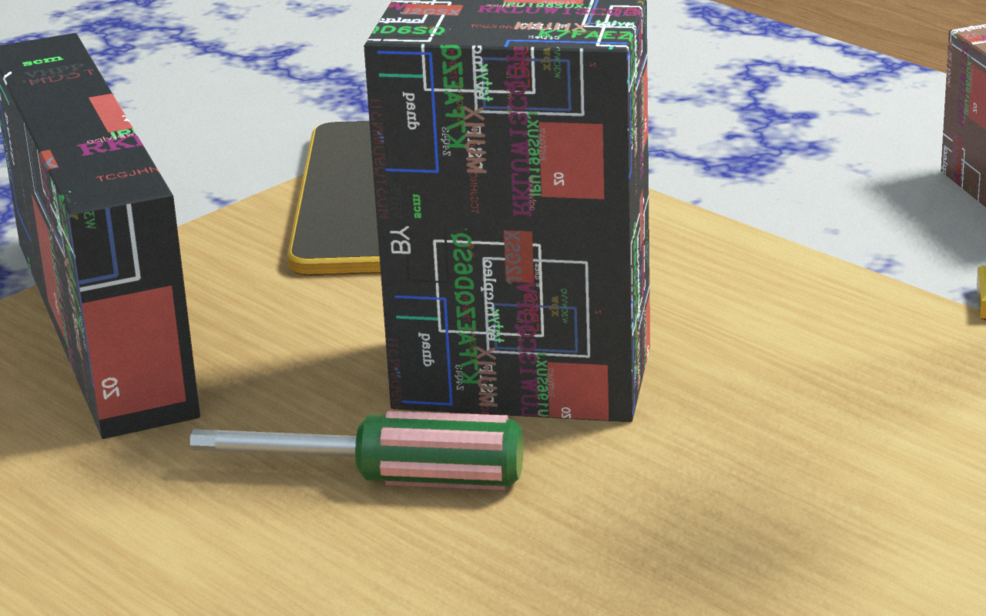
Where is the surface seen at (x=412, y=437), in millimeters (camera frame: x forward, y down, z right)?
(798, 47, -29)

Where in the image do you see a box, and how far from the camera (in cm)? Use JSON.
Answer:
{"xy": [97, 236], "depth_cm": 81.4}

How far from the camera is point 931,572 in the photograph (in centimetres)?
75.1

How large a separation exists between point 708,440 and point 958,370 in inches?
4.41

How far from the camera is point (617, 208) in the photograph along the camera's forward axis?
0.804 metres

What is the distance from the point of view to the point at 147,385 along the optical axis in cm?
84.8

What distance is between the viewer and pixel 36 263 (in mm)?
950

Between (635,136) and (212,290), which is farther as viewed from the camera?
(212,290)

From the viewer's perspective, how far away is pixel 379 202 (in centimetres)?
82.0

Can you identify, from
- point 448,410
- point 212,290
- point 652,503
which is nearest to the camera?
point 652,503

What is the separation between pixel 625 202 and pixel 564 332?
60 mm

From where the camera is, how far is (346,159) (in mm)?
1055

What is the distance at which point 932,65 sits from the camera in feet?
9.239

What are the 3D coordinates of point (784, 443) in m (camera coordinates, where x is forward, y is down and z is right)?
(0.828, 0.051, 0.109)

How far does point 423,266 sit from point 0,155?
35.3 cm

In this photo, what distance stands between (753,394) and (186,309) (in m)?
0.221

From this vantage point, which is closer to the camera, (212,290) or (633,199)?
(633,199)

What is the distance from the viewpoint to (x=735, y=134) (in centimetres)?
108.4
